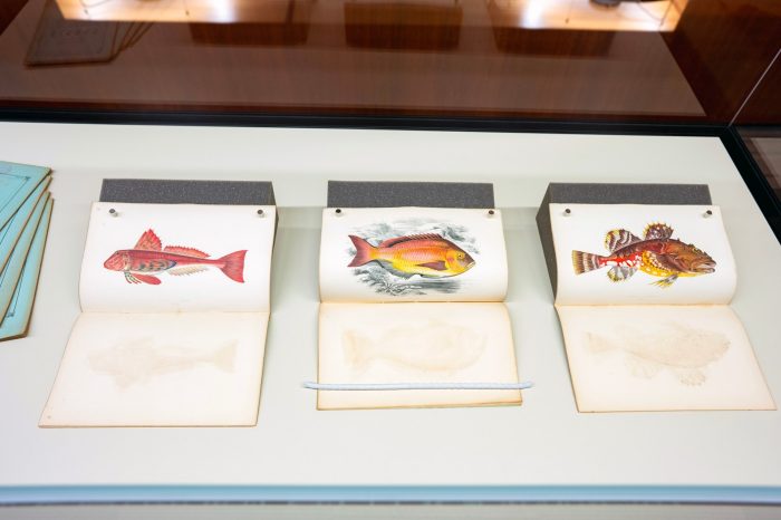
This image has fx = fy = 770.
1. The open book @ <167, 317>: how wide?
0.261 metres
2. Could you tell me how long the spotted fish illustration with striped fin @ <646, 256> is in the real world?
0.192 metres
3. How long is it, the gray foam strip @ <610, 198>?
0.248 metres
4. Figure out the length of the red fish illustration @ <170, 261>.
0.179 metres
